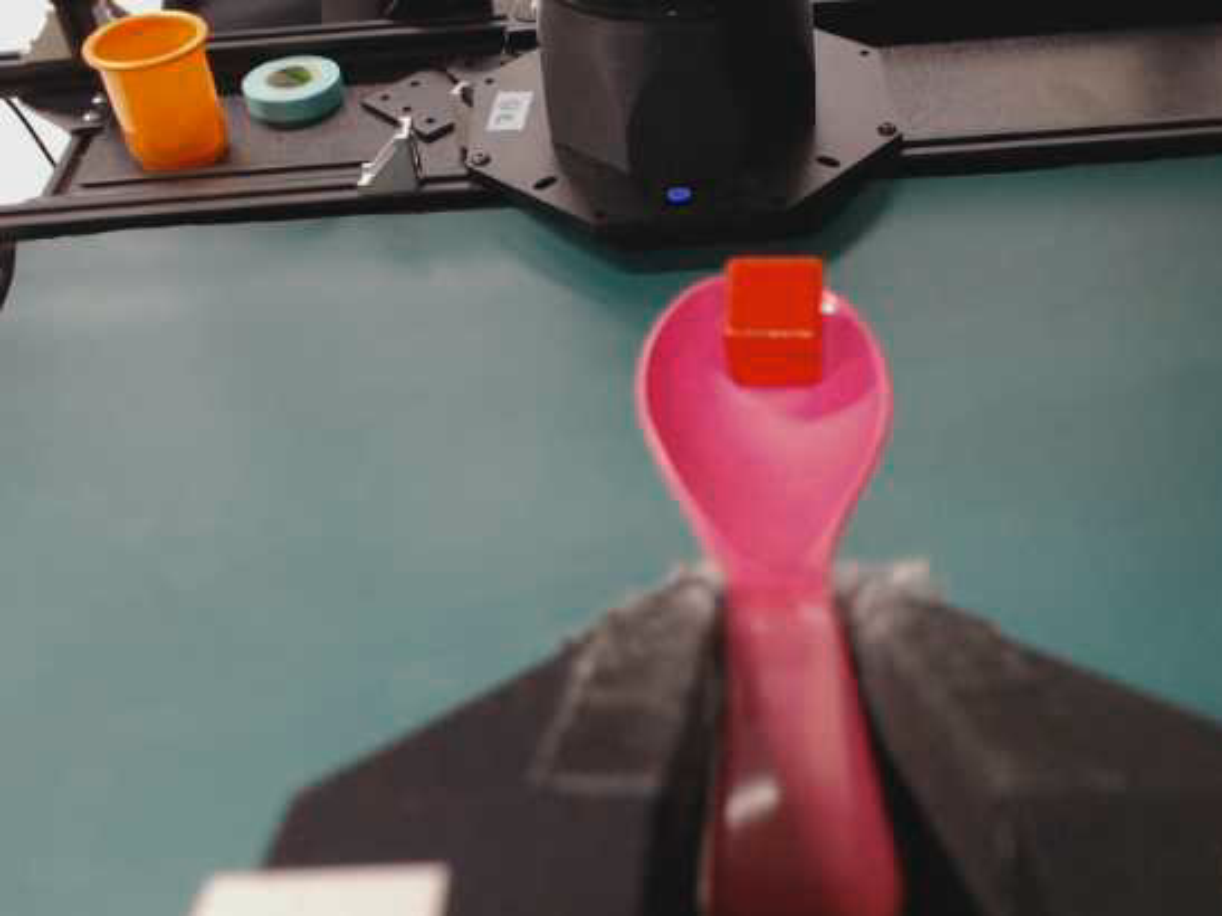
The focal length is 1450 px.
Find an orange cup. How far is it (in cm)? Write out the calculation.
Position in the image: (159, 88)
Edges: (110, 102), (212, 81)
Apparent span = sqrt((212 - 110)^2 + (102 - 81)^2) = 104 px
Real span ≈ 5.1 cm
Distance from the camera = focal length * real span / apparent span = 1450 * 5.1 / 104 = 71.1 cm
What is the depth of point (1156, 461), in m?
0.535
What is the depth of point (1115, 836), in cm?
8.2
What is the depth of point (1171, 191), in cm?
67.0
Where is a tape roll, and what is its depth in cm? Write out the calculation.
Position in the image: (293, 88)
Edges: (242, 92), (345, 92)
Apparent span = 345 - 242 = 103 px
Real span ≈ 5.3 cm
Distance from the camera = focal length * real span / apparent span = 1450 * 5.3 / 103 = 74.6 cm
